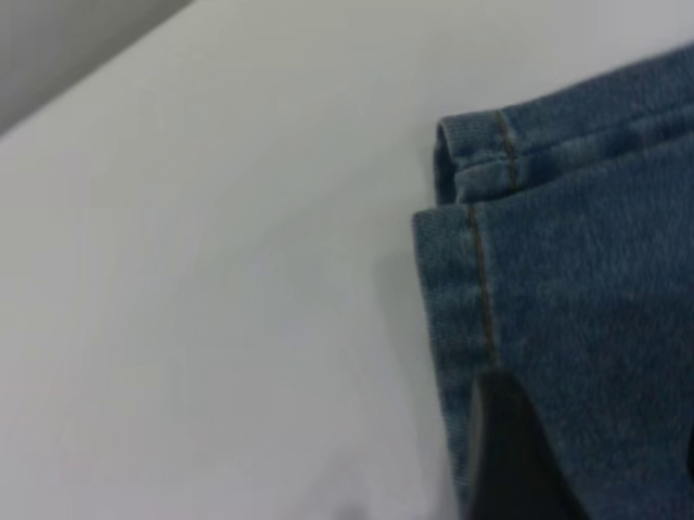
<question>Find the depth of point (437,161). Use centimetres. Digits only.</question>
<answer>17.9</answer>
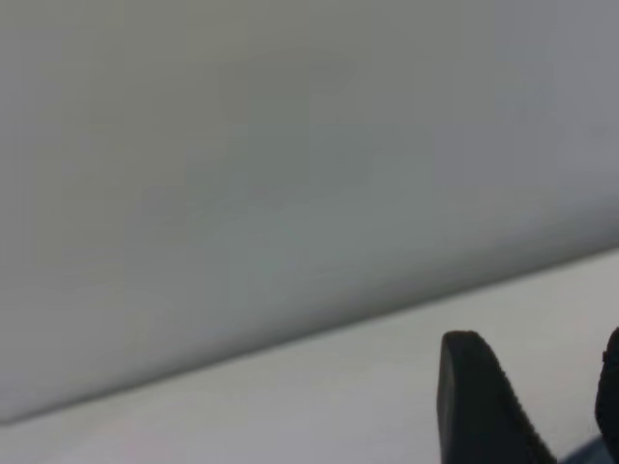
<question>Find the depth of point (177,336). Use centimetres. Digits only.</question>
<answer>57.6</answer>
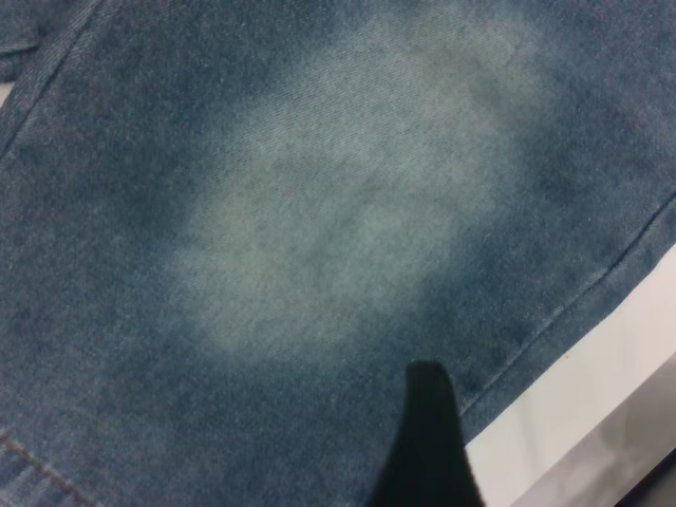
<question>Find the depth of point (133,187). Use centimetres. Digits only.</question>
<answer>22.2</answer>
